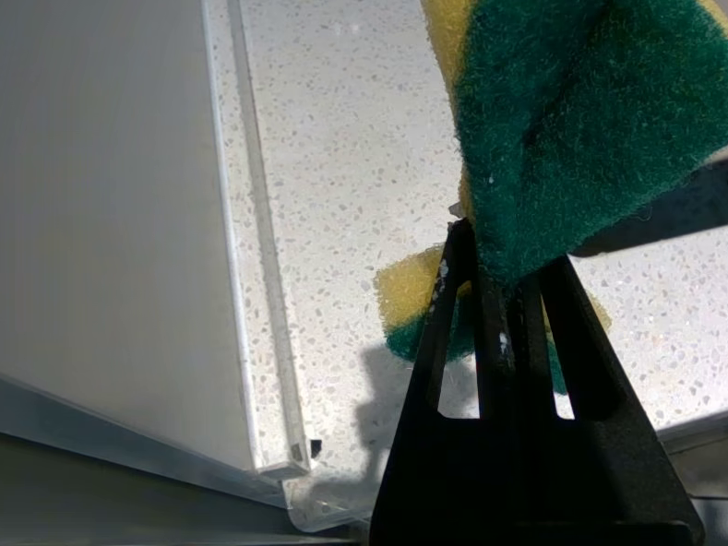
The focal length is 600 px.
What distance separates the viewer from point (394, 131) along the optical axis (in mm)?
376

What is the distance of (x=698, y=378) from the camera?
0.946 ft

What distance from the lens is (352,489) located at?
0.29 m

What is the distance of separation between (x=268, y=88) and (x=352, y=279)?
0.15m

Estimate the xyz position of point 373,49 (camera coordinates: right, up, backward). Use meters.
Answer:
(0.007, 0.152, -0.404)

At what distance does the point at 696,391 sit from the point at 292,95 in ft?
0.97

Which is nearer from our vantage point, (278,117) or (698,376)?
(698,376)

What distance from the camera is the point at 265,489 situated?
281mm

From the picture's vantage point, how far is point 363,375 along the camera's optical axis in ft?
1.02

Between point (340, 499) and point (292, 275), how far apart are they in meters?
0.12

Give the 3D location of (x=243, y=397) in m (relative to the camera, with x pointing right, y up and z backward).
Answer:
(-0.056, -0.059, -0.295)

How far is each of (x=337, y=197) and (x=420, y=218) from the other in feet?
0.17

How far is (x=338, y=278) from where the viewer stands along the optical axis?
0.34m

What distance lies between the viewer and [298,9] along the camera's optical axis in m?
0.42

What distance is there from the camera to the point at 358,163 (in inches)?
14.43

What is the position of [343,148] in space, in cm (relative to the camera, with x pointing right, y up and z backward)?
(-1.1, 7.6, -37.1)

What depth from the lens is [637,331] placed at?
30.2cm

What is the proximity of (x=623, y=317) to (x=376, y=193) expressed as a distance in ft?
0.52

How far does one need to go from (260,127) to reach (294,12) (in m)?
0.10
